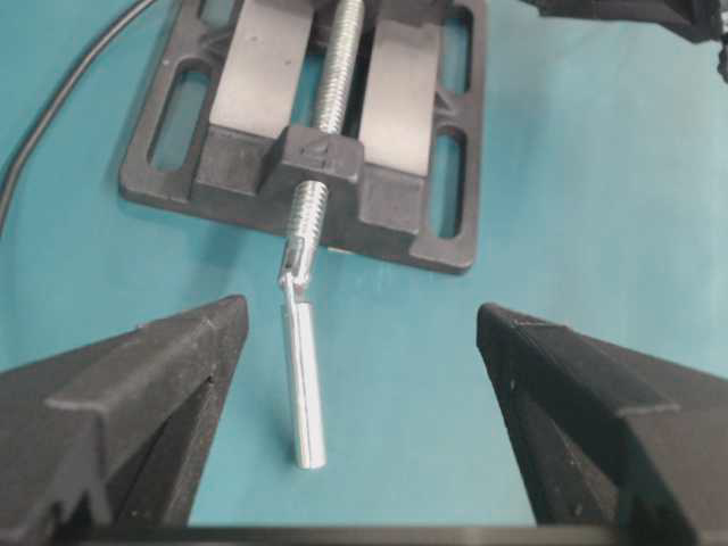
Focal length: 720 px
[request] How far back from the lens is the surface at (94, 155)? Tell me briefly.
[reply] It's about 31.1 centimetres away.
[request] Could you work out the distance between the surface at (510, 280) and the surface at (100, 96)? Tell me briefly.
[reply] The distance is about 20.4 centimetres.
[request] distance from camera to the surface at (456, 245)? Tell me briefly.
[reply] 32.7 centimetres or so.
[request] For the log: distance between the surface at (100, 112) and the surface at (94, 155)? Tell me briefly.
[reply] They're about 2.4 centimetres apart.
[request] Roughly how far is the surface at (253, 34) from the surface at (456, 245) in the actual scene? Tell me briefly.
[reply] Estimated: 13.5 centimetres.
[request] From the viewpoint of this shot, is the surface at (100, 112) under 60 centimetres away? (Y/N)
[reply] Y
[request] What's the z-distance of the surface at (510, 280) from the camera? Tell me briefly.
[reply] That's 33.5 centimetres.
